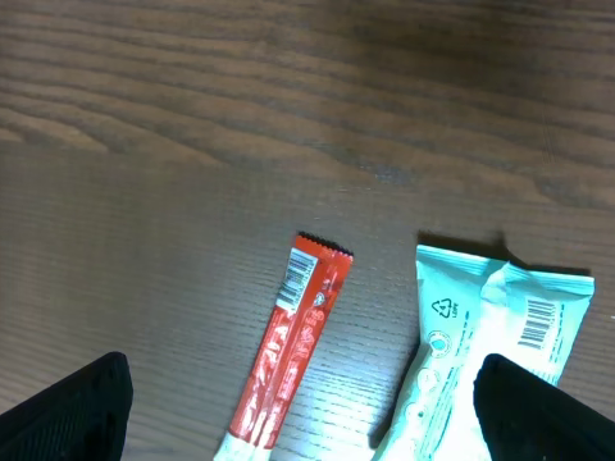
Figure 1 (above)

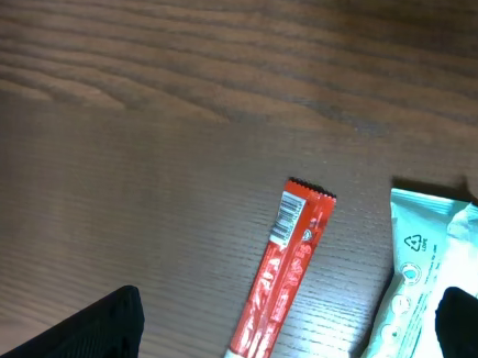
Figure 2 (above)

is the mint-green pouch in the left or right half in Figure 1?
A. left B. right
B
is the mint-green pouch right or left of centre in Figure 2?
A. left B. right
B
